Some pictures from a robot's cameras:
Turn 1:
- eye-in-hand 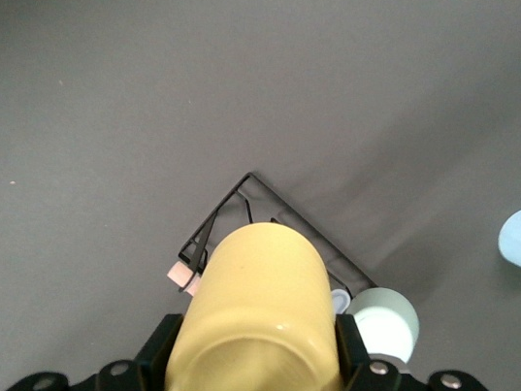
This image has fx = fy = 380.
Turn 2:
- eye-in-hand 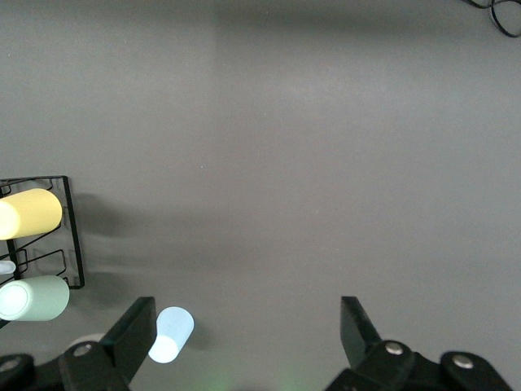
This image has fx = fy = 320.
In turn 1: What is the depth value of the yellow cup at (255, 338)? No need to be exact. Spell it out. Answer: twelve centimetres
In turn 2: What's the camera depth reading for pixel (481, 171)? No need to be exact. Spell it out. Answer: fifty-seven centimetres
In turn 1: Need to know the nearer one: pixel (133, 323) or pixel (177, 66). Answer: pixel (177, 66)
